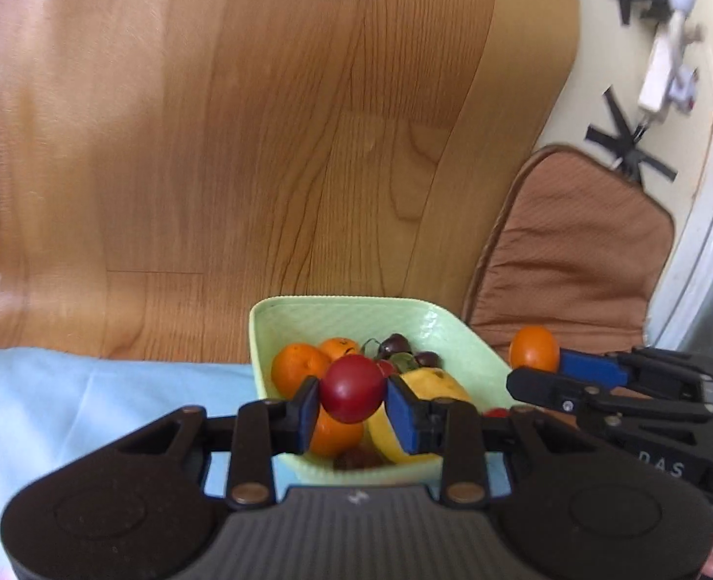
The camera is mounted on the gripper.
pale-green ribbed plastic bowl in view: True
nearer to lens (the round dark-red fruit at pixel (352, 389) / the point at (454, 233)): The round dark-red fruit at pixel (352, 389)
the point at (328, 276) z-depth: 0.309 meters
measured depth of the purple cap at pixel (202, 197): Not in frame
